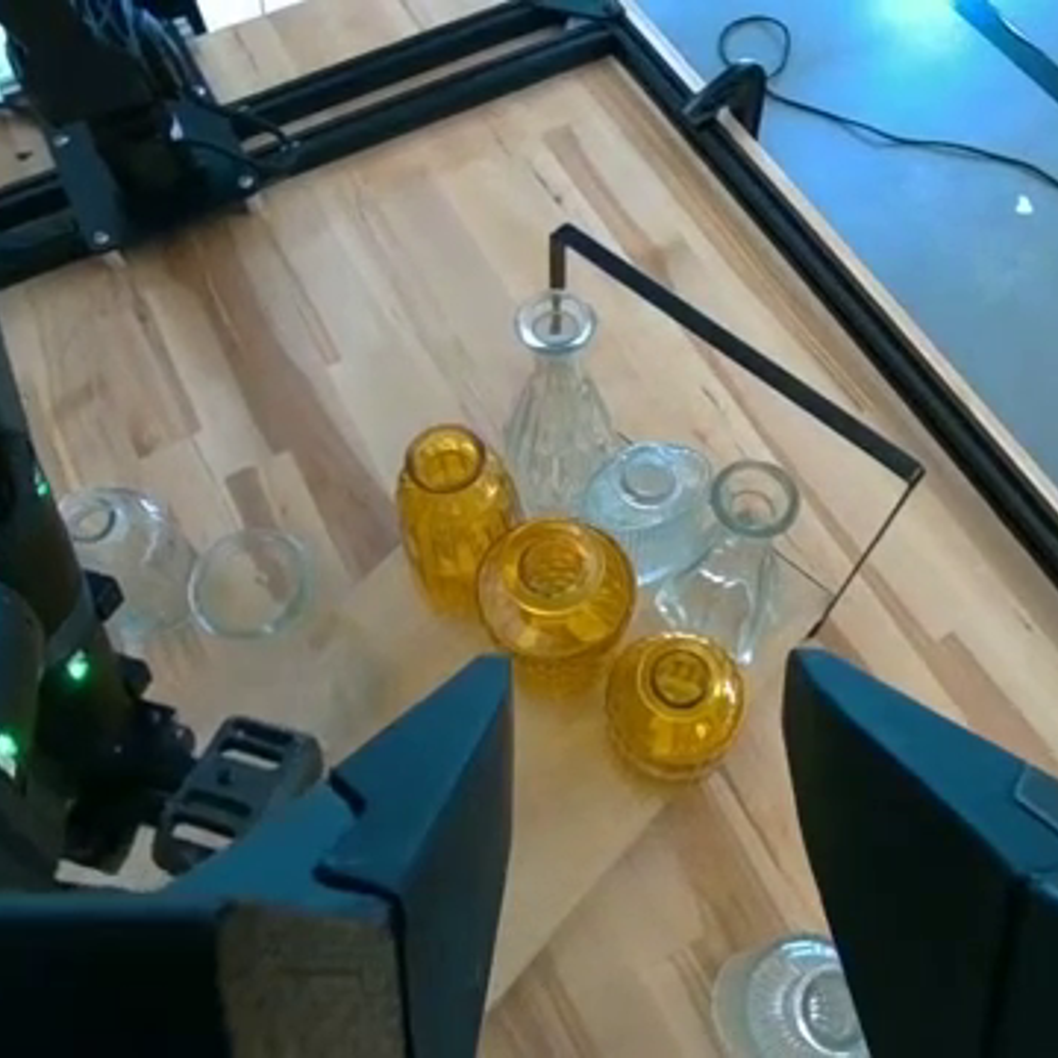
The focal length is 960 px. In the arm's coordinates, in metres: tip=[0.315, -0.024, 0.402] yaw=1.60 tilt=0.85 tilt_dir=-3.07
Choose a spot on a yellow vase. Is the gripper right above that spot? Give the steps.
Yellow vase: at (456, 498)
Going straight down, the gripper lands at: (625, 954)
Gap right in the picture ≈ -0.071 m
Gap up in the picture ≈ 0.177 m
Picture right, in the arm's axes = (cos(yaw), sin(yaw)) = (cos(1.60), sin(1.60)) = (-0.029, 1.000)
Picture up, in the arm's axes = (-sin(yaw), cos(yaw)) = (-1.000, -0.029)
Move = gap right × picture right + gap up × picture up = -0.071 × (-0.029, 1.000) + 0.177 × (-1.000, -0.029) = (-0.175, -0.076) m
New position = tip + move = (0.315, -0.024) + (-0.175, -0.076) = (0.140, -0.100) m
Distance to move = √((-0.175)² + (-0.076)²) = 0.191 m
Lined up (within 0.02 m)? 0.191 ≥ 0.02, so no
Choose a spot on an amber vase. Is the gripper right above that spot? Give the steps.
Amber vase: at (553, 574)
Going straight down, the gripper lands at: (625, 954)
Gap right in the picture ≈ -0.028 m
Gap up in the picture ≈ 0.143 m
Picture right, in the arm's axes = (cos(yaw), sin(yaw)) = (cos(1.60), sin(1.60)) = (-0.029, 1.000)
Picture up, in the arm's axes = (-sin(yaw), cos(yaw)) = (-1.000, -0.029)
Move = gap right × picture right + gap up × picture up = -0.028 × (-0.029, 1.000) + 0.143 × (-1.000, -0.029) = (-0.142, -0.032) m
New position = tip + move = (0.315, -0.024) + (-0.142, -0.032) = (0.173, -0.056) m
Distance to move = √((-0.142)² + (-0.032)²) = 0.146 m
Lined up (within 0.02 m)? 0.146 ≥ 0.02, so no
